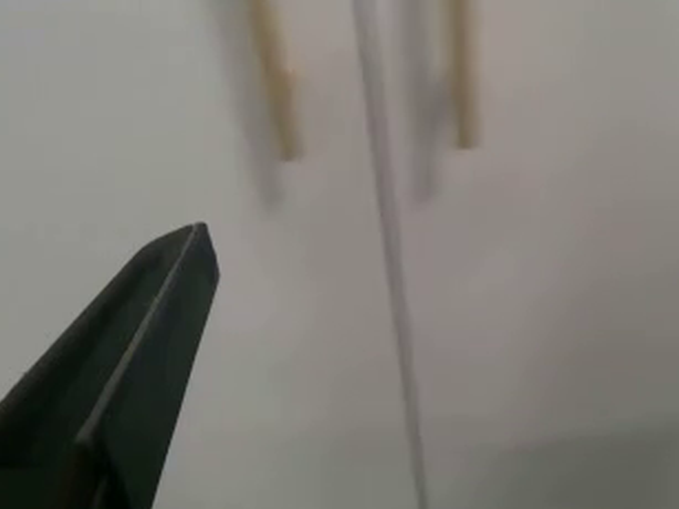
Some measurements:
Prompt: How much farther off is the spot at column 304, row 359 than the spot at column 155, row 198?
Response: Approx. 74 mm.

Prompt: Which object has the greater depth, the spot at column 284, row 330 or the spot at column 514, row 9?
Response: The spot at column 284, row 330.

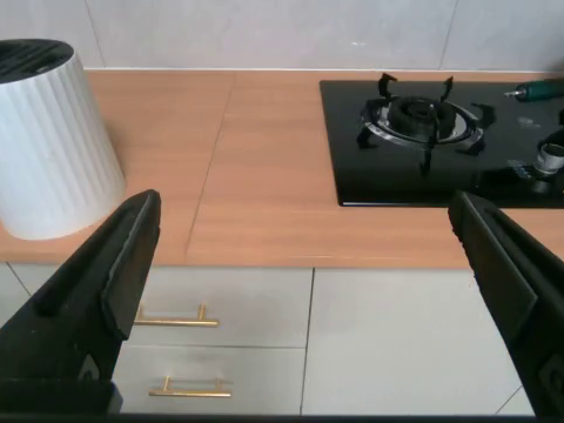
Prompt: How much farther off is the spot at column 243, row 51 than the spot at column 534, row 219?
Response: Approx. 333 mm.

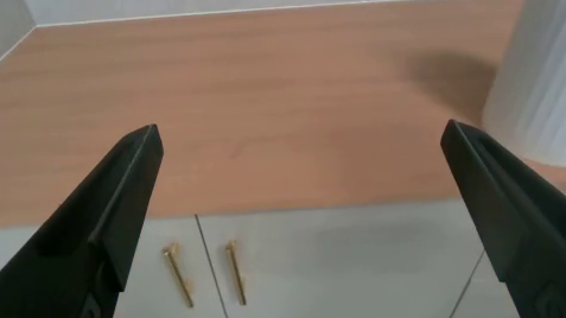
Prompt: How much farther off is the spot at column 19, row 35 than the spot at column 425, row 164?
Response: Approx. 292 mm.

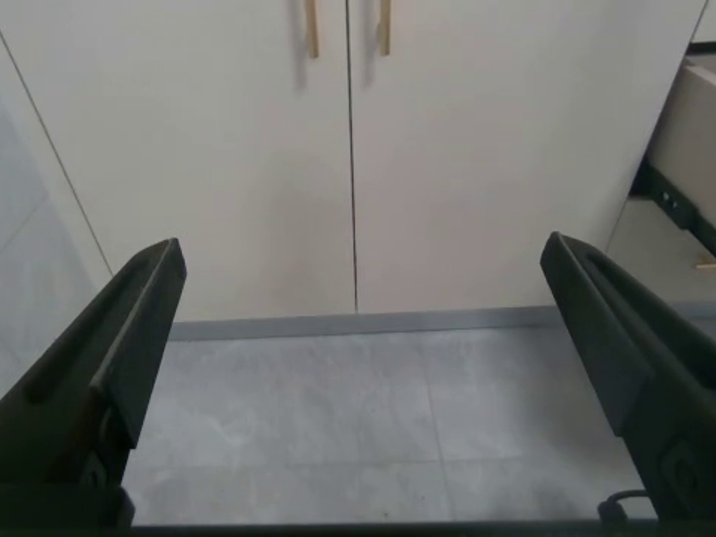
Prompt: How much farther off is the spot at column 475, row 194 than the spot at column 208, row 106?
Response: Approx. 105 mm.

